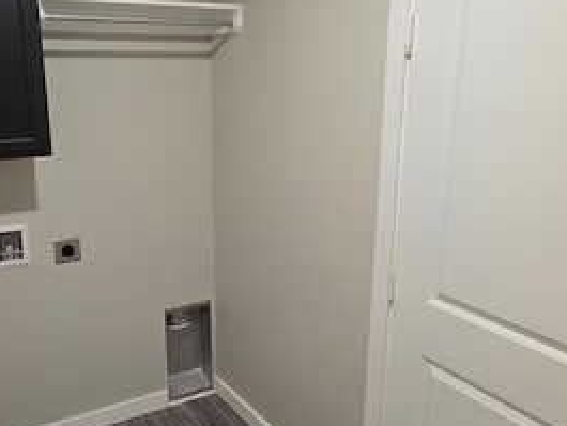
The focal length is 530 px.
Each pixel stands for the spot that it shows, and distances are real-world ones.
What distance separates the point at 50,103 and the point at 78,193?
0.40 meters

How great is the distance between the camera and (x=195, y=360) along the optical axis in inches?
117

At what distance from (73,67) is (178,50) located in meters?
0.48

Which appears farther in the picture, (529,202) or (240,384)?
(240,384)

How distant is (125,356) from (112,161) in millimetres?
978

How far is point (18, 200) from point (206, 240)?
37.0 inches

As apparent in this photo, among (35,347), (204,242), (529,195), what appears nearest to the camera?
(529,195)

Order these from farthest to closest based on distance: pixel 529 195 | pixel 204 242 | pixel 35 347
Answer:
1. pixel 204 242
2. pixel 35 347
3. pixel 529 195

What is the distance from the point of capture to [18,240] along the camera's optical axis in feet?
7.02

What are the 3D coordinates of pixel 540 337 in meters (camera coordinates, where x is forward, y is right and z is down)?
(1.39, 0.61, 0.31)

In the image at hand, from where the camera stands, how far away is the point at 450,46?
4.77 ft

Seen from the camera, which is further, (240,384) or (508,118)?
(240,384)

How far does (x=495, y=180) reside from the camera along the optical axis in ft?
4.63

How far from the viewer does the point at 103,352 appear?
98.1 inches

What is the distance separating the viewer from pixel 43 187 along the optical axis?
7.08 feet

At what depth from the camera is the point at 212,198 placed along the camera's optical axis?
2650mm

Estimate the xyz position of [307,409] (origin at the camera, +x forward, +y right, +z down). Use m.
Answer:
(2.26, 0.08, 0.83)

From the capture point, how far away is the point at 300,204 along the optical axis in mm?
2100

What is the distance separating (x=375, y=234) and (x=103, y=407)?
168 cm

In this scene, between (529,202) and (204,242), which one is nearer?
(529,202)

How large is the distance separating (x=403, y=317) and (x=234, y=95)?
122 cm

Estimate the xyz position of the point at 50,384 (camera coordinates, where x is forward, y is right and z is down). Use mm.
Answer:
(2359, -1098, 802)

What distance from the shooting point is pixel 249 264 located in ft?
8.16
